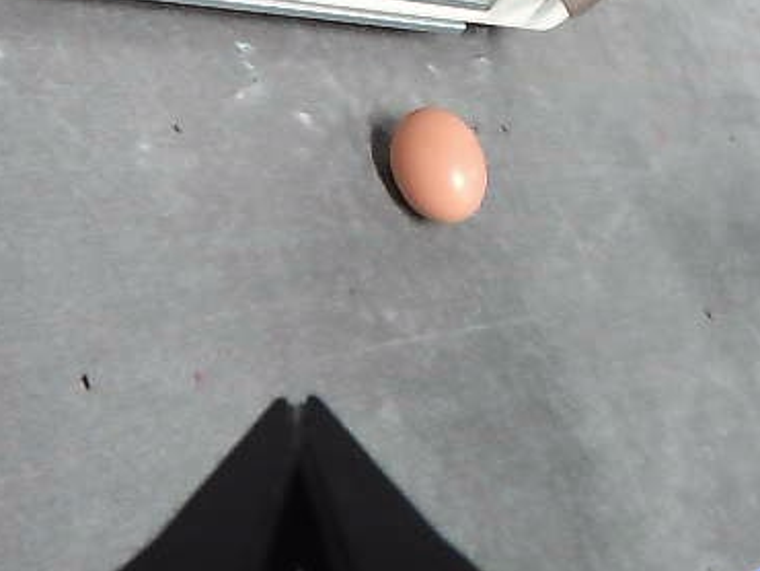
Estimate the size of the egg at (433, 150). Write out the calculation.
Physical span ≈ 5.8 cm
Endpoints: (423, 107), (452, 223)
Apparent span = √((452 - 423)² + (223 - 107)²) = 120 px
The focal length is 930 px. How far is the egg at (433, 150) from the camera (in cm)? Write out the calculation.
Distance = focal length · physical span / apparent span = 930 · 5.8 / 120 = 45.0 cm
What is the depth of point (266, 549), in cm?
9.3
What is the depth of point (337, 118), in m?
0.458
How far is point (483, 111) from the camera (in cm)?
52.9
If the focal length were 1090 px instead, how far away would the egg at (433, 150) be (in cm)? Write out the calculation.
Distance = focal length · physical span / apparent span = 1090 · 5.8 / 120 = 52.7 cm
